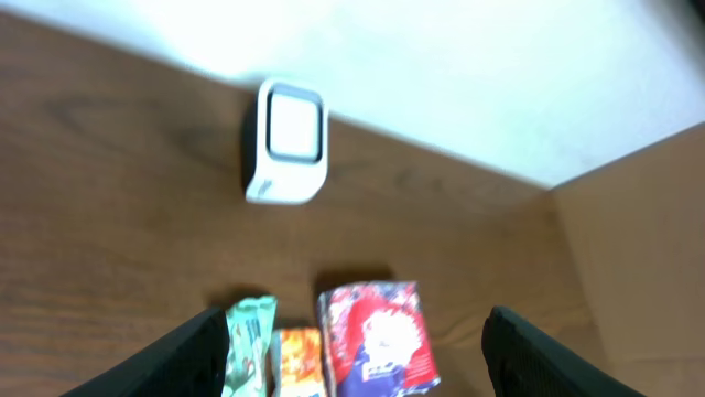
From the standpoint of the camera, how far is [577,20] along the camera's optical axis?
16.74 inches

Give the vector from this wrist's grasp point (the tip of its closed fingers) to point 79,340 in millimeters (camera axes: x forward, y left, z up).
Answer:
(190, 223, -80)

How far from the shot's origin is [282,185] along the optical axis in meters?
0.40

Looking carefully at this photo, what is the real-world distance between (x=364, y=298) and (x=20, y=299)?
295mm

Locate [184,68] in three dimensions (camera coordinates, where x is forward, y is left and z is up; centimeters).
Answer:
(42.7, 20.7, 15.7)

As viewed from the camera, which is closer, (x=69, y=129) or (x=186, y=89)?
(x=69, y=129)

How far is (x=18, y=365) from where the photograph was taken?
261 mm

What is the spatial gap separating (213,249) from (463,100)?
0.41 m

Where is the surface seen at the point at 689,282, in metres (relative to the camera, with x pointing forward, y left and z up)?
(0.703, -0.660, -0.165)

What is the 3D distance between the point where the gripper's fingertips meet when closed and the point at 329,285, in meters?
0.35

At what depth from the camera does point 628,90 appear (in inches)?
22.29

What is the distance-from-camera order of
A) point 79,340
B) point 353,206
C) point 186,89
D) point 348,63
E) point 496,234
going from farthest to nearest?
point 496,234, point 353,206, point 348,63, point 186,89, point 79,340

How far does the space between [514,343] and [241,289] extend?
34.3cm

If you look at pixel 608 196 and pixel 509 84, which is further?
pixel 608 196

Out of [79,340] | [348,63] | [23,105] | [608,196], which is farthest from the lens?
[608,196]

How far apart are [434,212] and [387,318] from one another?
258 mm

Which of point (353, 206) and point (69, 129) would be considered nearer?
point (69, 129)

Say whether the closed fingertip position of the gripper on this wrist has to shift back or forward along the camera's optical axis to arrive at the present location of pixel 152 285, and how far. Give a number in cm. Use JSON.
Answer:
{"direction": "forward", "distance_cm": 23.4}

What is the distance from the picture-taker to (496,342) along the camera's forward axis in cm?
8.7

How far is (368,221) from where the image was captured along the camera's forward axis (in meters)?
0.52

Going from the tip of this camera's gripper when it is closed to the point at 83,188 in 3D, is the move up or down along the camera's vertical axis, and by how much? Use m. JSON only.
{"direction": "up", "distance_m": 0.044}

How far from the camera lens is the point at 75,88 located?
349mm

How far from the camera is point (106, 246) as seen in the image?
0.32m

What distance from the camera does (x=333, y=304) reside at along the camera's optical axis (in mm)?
375

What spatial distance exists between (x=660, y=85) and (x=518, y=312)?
1.445ft

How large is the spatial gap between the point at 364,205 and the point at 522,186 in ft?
1.64

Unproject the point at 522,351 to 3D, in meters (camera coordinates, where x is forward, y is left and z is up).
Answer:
(0.074, -0.034, -0.031)
